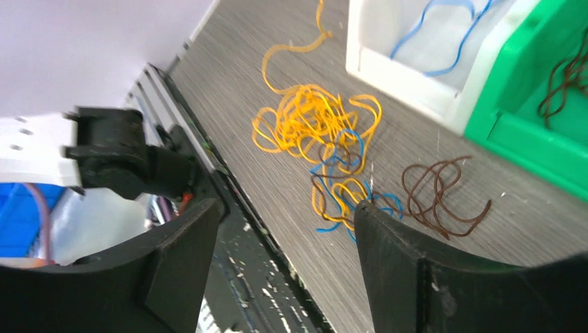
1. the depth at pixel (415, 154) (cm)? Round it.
Around 25 cm
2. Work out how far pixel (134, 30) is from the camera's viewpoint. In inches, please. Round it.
Around 22 in
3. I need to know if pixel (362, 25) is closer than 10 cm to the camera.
No
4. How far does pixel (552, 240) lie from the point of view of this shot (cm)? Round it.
Around 19 cm
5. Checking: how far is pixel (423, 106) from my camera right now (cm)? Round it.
Around 22 cm
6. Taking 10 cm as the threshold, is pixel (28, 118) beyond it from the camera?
Yes
